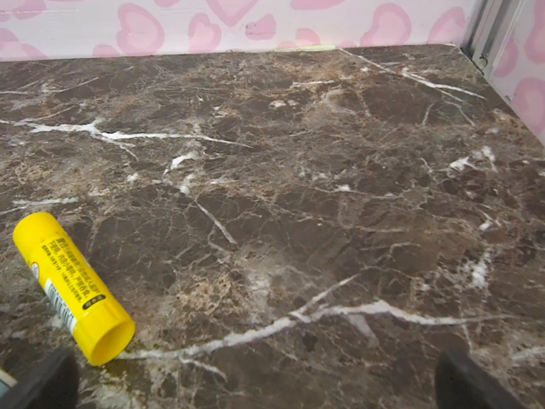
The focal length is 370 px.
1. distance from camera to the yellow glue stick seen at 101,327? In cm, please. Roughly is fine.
18cm
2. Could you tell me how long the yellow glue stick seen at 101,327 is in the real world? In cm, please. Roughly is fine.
10cm
